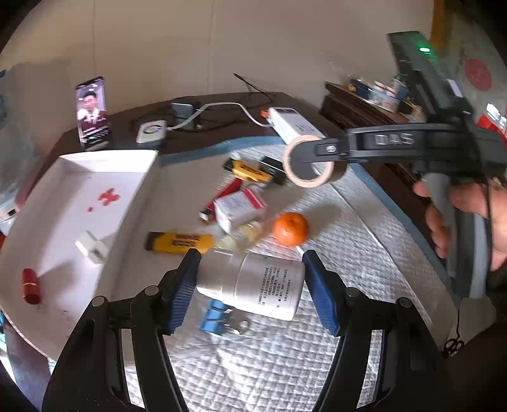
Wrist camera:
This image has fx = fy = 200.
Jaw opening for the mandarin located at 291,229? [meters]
Just about 0.041 meters.

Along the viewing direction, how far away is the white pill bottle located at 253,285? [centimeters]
About 9.5 centimeters.

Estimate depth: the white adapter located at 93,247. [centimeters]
About 15.8 centimeters.

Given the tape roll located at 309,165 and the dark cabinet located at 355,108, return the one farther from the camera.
The dark cabinet is further away.

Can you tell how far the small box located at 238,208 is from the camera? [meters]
It's about 0.212 meters away.

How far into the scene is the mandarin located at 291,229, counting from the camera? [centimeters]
Looks like 20.6 centimeters.

